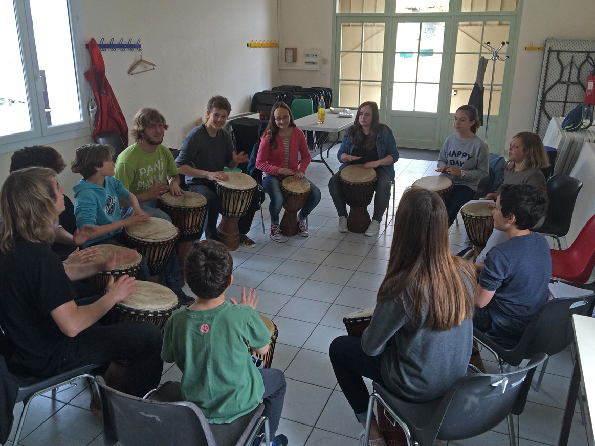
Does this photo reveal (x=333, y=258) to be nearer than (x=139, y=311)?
No

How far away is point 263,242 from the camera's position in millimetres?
4131

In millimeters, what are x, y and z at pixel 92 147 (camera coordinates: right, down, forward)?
(-1052, -391, 2492)

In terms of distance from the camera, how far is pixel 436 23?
286 inches

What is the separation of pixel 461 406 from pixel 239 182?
255 centimetres

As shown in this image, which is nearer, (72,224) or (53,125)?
(72,224)

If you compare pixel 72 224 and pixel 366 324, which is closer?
pixel 366 324

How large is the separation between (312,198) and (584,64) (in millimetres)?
4727

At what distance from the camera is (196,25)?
5759 millimetres

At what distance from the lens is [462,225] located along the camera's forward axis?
4.51 meters

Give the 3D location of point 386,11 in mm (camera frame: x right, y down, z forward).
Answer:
(1365, -3245, 7461)

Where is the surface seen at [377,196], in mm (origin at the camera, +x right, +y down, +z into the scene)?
(702, -237, 4281)

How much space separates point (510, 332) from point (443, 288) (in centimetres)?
75

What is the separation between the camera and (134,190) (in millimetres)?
3150

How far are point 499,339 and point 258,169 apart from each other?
2604 mm

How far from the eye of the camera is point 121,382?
85.3 inches

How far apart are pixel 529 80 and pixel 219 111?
5249 millimetres

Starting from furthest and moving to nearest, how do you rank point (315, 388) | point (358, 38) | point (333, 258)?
point (358, 38) > point (333, 258) > point (315, 388)

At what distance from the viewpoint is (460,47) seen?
722cm

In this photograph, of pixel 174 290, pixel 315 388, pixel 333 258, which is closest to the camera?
pixel 315 388

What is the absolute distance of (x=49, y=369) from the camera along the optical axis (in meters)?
1.75

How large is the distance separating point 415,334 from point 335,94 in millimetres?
7119

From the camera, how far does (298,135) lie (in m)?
4.16
